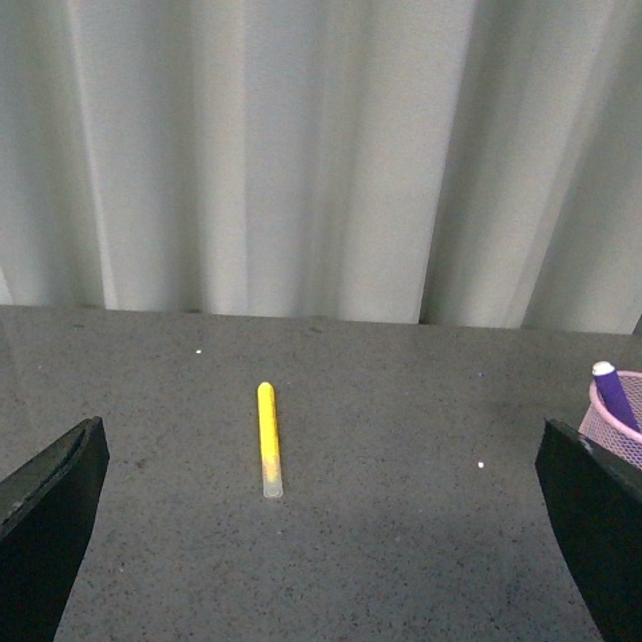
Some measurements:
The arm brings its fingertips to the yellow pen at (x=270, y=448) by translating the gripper 0.6 cm left, 24.9 cm down and 26.9 cm forward.
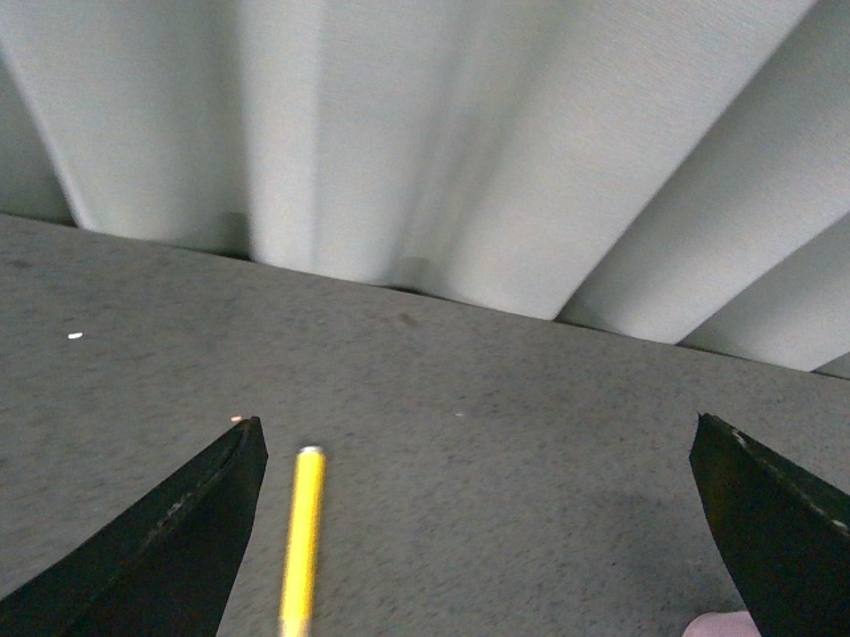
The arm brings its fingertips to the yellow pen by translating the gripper 8.1 cm left, 20.8 cm down and 11.4 cm forward.
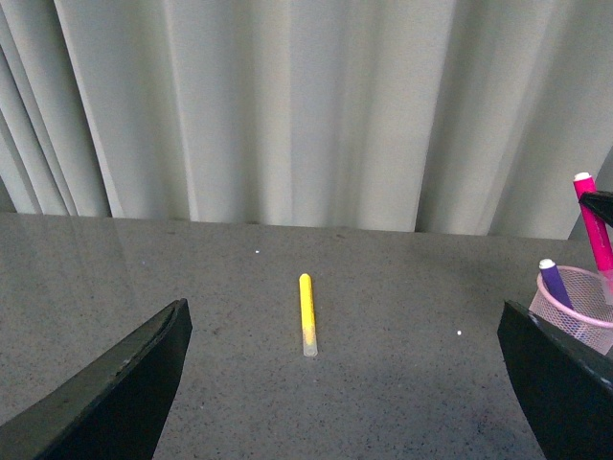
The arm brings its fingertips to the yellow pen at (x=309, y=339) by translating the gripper 0.4 cm left, 25.2 cm down and 24.2 cm forward.
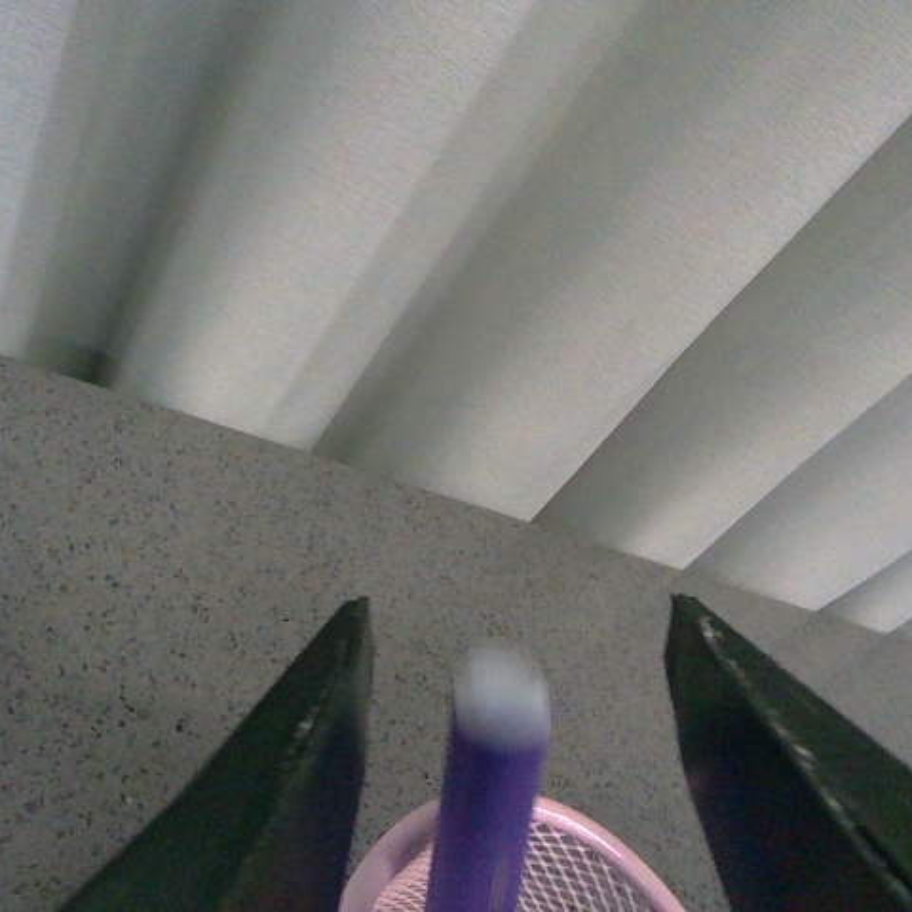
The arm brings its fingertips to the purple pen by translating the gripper 0.3 cm left, 1.0 cm down and 1.3 cm back.
